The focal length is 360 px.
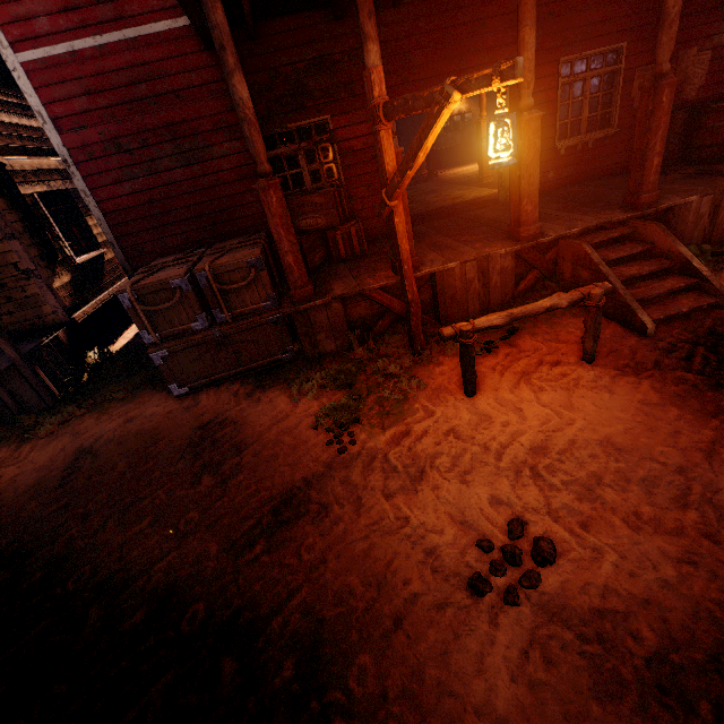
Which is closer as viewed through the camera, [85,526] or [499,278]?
[85,526]

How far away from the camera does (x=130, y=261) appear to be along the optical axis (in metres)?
7.25

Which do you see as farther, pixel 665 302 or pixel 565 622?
pixel 665 302

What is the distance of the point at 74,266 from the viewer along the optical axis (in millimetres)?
8078

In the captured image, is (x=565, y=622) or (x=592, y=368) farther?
(x=592, y=368)

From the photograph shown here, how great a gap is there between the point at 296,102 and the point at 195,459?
6.33m

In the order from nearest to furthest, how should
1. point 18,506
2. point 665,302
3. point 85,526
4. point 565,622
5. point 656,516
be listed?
point 565,622 < point 656,516 < point 85,526 < point 18,506 < point 665,302

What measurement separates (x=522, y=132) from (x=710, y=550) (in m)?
5.05

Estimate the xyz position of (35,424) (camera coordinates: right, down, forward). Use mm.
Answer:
(-5434, 1045, 6027)

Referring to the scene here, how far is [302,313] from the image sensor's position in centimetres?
548

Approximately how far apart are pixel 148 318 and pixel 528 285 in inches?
236

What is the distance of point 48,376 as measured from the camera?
646cm

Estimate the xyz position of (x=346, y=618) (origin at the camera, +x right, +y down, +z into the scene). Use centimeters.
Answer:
(-11, 181, 256)

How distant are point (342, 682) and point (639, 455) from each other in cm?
295

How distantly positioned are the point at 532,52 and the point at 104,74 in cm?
652

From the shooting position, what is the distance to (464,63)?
266 inches

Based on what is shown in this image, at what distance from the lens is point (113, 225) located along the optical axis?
6.91 meters

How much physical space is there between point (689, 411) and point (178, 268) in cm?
646

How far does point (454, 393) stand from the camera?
4414 millimetres

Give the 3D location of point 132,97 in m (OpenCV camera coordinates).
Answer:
(-3.85, -4.44, 6.09)

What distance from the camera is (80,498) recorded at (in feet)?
14.0

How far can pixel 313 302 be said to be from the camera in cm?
531

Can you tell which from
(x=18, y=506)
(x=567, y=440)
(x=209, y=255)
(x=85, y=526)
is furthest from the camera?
(x=209, y=255)
